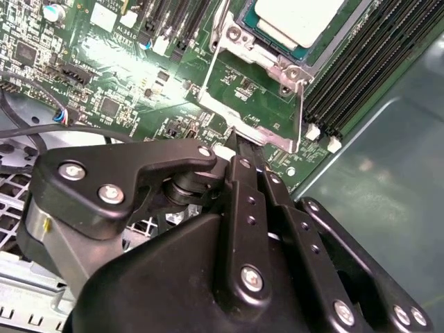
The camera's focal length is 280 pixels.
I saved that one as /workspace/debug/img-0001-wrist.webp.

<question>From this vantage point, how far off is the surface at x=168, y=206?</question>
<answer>10.8 centimeters.</answer>
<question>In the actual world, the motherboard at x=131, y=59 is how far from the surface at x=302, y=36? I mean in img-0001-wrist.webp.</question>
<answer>10.8 centimeters.</answer>
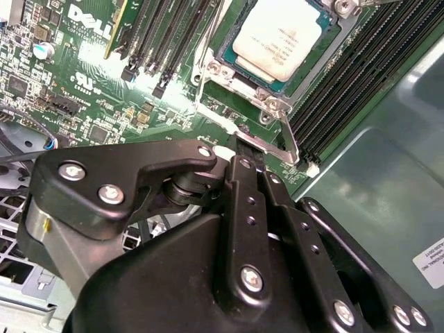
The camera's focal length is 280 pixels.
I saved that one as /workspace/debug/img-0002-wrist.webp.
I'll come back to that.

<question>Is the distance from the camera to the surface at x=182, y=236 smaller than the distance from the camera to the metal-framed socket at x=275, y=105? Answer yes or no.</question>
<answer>Yes.</answer>
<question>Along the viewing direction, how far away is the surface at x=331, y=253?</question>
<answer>10.5 centimeters.</answer>
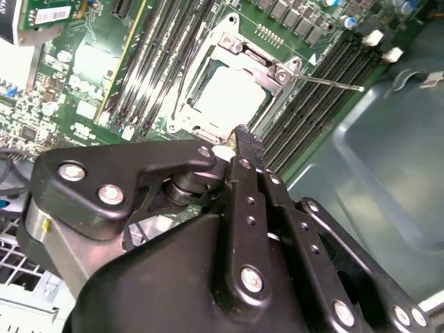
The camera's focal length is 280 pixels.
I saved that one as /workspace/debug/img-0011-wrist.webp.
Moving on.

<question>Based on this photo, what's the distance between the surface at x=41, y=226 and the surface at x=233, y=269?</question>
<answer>5.1 centimeters.</answer>
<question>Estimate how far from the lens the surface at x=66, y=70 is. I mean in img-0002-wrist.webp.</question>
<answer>17.9 centimeters.</answer>
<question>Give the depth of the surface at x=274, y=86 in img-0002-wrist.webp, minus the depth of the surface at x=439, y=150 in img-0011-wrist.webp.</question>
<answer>3.3 centimeters.</answer>
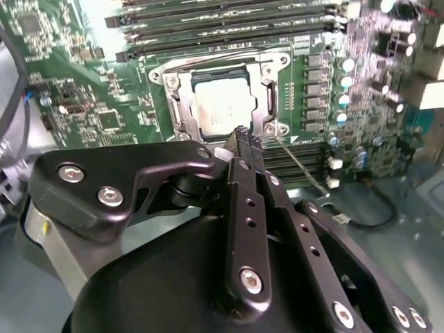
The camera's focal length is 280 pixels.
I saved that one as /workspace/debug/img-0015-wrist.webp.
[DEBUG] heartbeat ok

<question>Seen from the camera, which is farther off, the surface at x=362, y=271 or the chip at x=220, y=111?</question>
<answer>The chip at x=220, y=111.</answer>
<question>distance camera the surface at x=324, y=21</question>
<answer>18.2 centimeters.</answer>
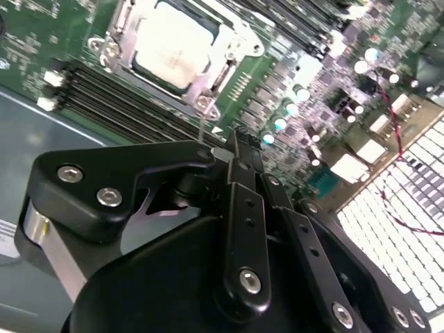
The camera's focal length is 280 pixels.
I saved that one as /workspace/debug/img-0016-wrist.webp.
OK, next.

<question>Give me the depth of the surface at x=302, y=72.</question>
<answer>19.3 centimeters.</answer>
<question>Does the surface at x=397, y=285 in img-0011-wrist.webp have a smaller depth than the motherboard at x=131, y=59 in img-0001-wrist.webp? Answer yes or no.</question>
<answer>Yes.</answer>
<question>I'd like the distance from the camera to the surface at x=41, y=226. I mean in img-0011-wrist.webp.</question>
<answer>7.2 centimeters.</answer>
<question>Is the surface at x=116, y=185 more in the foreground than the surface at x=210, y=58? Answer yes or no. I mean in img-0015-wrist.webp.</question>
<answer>Yes.</answer>
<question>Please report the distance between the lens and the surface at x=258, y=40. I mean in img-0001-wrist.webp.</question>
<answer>16.9 centimeters.</answer>
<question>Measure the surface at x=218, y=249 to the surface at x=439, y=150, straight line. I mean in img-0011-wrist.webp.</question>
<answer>14.5 centimeters.</answer>
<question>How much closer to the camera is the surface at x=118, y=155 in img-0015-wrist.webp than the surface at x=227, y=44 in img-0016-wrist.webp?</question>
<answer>9.3 centimeters.</answer>
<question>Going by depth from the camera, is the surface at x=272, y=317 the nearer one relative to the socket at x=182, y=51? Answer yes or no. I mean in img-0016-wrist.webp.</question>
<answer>Yes.</answer>
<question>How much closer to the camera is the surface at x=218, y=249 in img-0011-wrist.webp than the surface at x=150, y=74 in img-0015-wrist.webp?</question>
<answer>12.5 centimeters.</answer>
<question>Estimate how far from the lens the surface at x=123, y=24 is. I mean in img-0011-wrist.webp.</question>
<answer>18.8 centimeters.</answer>
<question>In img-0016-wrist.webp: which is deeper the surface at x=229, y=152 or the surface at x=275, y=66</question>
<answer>The surface at x=275, y=66.</answer>
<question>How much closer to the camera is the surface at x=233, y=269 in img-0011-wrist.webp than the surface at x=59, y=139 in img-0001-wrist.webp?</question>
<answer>16.0 centimeters.</answer>
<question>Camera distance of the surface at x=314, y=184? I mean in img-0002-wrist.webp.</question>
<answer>22.4 centimeters.</answer>
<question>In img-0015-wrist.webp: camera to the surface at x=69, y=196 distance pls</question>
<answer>6.6 centimeters.</answer>
